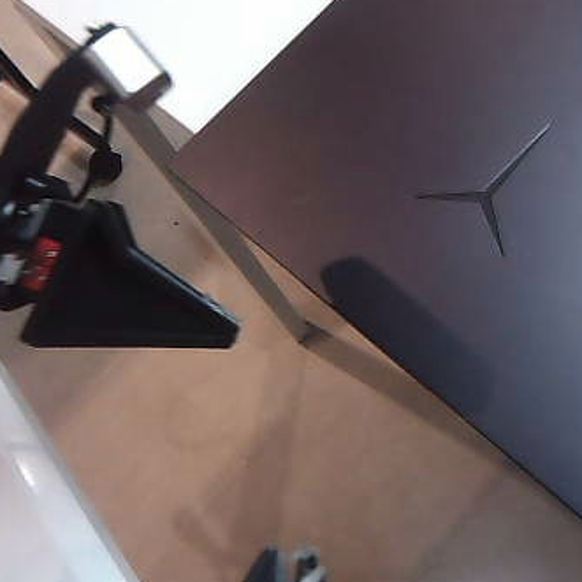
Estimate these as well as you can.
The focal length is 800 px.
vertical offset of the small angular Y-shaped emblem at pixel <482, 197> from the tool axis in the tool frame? down 11.5 centimetres
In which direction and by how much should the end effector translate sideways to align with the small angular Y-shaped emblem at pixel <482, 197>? right 6.7 centimetres
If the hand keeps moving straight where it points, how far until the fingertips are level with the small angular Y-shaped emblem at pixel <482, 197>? 30.2 centimetres
